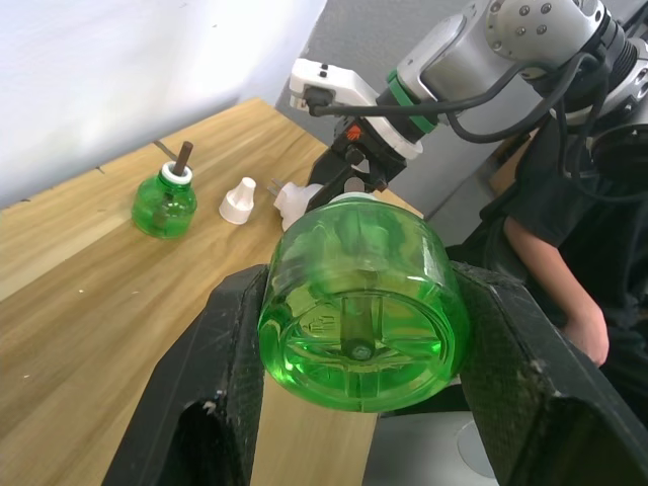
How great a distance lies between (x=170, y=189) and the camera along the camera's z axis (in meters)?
0.277

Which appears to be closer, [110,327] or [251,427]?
[251,427]

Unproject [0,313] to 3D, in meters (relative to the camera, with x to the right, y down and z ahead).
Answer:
(-0.172, 0.037, 0.209)

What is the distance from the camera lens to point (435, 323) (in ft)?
0.251

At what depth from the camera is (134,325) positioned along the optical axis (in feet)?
0.778

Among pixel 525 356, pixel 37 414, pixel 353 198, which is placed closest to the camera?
pixel 525 356

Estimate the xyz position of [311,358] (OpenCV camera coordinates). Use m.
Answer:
(-0.003, 0.025, 0.085)

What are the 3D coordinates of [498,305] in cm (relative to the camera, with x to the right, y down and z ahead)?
(3.1, 1.1, 7.2)

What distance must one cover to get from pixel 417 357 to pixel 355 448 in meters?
0.204

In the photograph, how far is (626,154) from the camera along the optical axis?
28.3cm

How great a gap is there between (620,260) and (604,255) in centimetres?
2.7

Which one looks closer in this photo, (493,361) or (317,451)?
(493,361)

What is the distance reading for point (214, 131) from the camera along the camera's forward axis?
1.376 feet

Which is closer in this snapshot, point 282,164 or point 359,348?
point 359,348

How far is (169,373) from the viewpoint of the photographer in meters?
0.061

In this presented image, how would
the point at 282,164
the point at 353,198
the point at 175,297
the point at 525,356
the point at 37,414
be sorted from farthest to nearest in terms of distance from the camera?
1. the point at 282,164
2. the point at 175,297
3. the point at 37,414
4. the point at 353,198
5. the point at 525,356

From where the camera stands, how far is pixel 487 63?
9.89 inches

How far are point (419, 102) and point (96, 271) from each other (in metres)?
0.240

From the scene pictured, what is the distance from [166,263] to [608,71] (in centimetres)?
31.7

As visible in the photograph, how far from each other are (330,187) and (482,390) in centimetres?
24.4

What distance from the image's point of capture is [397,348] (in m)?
0.081

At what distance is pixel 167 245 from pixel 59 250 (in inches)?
2.63

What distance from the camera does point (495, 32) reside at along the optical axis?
0.786 ft
